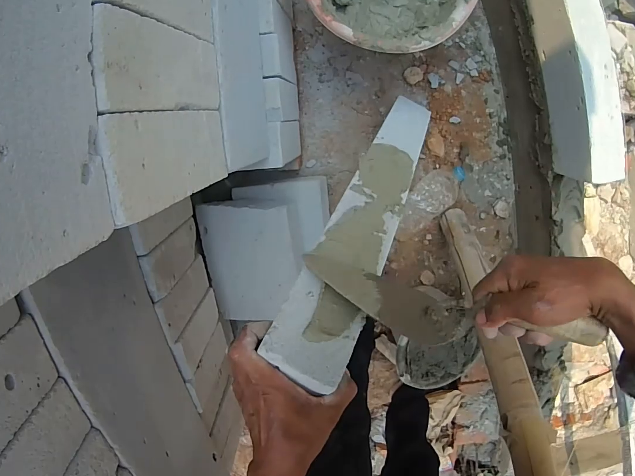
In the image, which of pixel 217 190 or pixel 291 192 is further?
pixel 217 190

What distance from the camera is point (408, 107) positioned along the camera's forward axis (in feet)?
2.158

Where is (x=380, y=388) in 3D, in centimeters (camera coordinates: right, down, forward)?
(19.2, 45.3, 101.7)

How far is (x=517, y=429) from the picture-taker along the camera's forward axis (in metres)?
0.388

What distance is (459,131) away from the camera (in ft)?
2.509

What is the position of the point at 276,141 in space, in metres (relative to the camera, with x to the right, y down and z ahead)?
(-0.065, -0.156, 0.566)

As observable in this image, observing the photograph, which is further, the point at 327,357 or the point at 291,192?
the point at 291,192

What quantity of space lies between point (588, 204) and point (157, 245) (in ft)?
3.299

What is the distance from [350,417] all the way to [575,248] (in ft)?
1.795

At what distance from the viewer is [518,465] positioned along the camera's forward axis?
353 mm

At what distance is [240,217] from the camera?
705 mm

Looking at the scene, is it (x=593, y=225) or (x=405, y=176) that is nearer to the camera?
(x=405, y=176)

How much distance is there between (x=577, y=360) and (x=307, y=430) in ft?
3.881

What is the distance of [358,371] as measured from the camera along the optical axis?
0.741m

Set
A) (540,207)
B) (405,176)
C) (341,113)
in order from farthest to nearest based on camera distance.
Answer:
(341,113), (540,207), (405,176)

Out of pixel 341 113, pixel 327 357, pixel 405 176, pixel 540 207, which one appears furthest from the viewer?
pixel 341 113

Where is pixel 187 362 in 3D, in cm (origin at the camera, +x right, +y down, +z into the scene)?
(-21.1, 20.0, 53.7)

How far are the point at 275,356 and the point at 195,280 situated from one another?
384 mm

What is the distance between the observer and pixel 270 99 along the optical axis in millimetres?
542

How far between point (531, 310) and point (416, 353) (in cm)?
61.6

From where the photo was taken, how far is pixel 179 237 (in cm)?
56.8

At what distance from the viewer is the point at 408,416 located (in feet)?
2.851

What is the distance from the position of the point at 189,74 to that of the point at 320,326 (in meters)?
0.250
